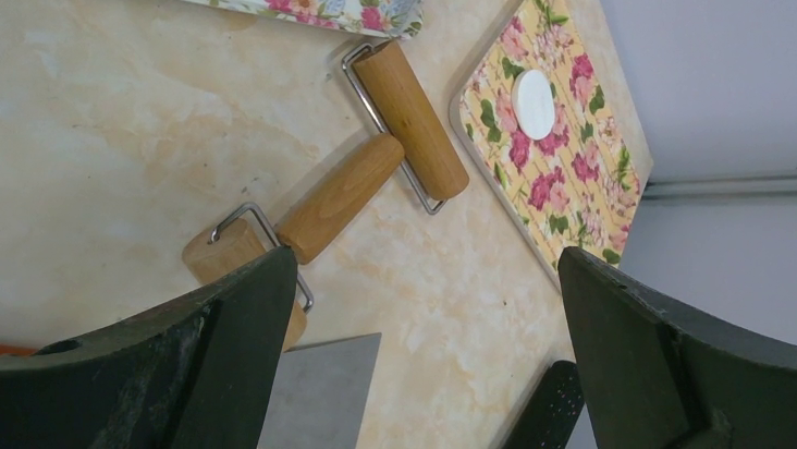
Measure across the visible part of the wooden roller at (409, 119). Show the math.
Actual span ≈ 10.4 cm
Edges: (373, 51), (451, 196)
Apparent span = √((451 - 373)² + (196 - 51)²) = 165 px
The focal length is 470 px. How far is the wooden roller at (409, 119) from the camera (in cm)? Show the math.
Depth = focal length · actual span / apparent span = 470 · 10.4 / 165 = 29.6 cm
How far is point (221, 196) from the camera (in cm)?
22.7
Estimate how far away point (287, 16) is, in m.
0.241
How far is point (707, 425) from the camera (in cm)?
6.9
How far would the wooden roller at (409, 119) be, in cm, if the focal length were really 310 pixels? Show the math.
Depth = focal length · actual span / apparent span = 310 · 10.4 / 165 = 19.5 cm
